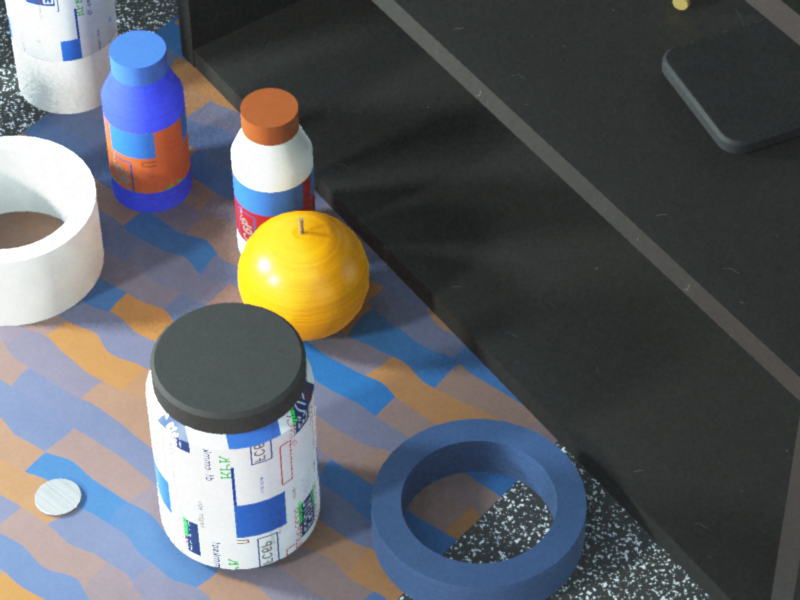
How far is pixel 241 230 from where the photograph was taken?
1.408 meters

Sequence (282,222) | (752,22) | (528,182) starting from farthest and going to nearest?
(528,182) → (282,222) → (752,22)

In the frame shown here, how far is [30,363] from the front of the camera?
1.372 m

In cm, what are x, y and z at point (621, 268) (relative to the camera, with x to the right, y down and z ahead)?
(11.8, -1.7, 139.7)

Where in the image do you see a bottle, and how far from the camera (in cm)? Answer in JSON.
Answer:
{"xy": [145, 125], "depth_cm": 139.9}

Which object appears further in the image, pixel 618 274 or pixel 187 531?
pixel 618 274

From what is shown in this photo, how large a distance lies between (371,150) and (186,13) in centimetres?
13.9

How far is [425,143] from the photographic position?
146.3cm

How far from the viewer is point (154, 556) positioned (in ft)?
4.219

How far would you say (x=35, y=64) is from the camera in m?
1.478

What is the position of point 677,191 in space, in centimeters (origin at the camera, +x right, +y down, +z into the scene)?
(12.4, -4.9, 118.0)

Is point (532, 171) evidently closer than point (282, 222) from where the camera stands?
No

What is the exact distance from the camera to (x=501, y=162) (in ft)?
4.764

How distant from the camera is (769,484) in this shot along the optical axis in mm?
1296

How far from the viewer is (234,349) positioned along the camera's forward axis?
122.1 cm

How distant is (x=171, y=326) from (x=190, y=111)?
0.296 meters

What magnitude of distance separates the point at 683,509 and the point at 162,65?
36.2cm

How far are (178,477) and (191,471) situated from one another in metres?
0.013
